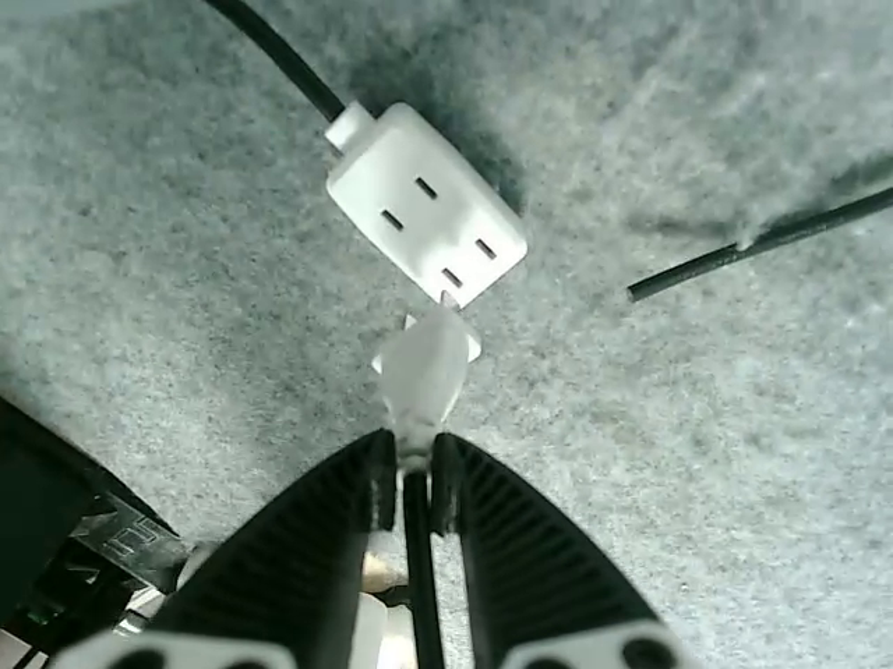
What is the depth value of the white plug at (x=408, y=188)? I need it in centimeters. It's about 15.2 centimeters away.
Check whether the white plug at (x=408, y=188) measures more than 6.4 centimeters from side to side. No
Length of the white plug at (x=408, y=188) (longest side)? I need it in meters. About 0.056 meters, I think.
